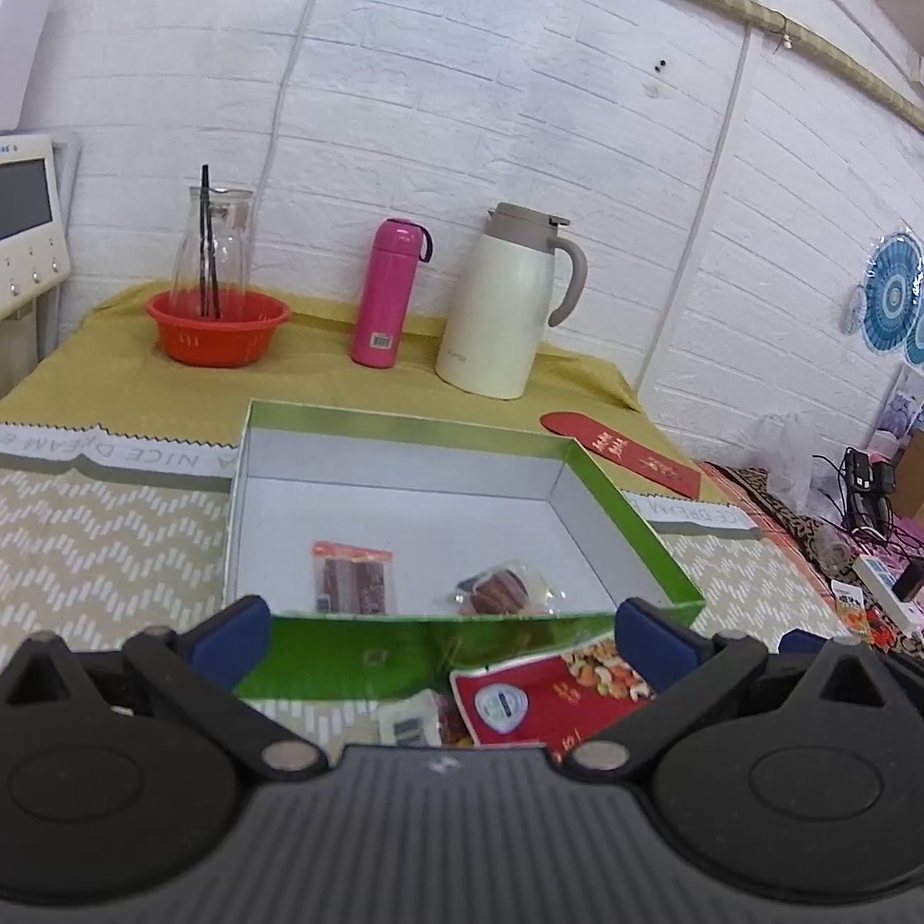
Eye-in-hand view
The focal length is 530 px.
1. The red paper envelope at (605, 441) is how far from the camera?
approx. 26.4 inches
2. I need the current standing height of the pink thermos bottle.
approx. 7.0 inches
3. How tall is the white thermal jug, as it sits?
approx. 9.2 inches
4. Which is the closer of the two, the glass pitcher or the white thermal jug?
the glass pitcher
